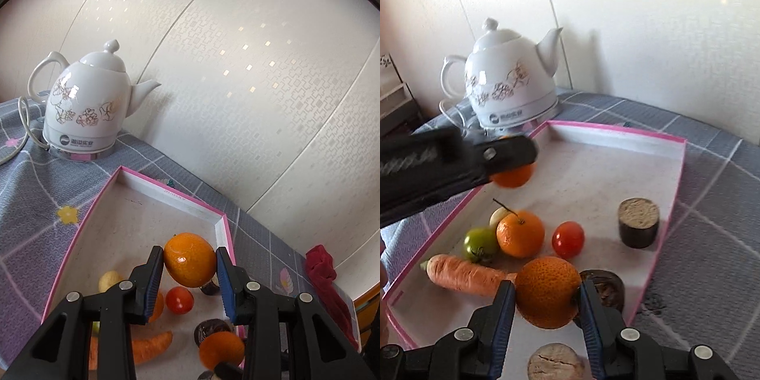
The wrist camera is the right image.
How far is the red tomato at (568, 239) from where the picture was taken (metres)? Close to 0.191 metres.
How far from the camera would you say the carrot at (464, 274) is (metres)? The depth is 0.176 metres.
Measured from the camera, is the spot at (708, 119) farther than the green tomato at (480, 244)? Yes
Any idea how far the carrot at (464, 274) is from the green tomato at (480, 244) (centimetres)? I'd say 3.0 centimetres.
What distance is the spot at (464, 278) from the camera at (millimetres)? The camera is 175 millimetres from the spot at (464, 278).
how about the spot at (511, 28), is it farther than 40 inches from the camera No
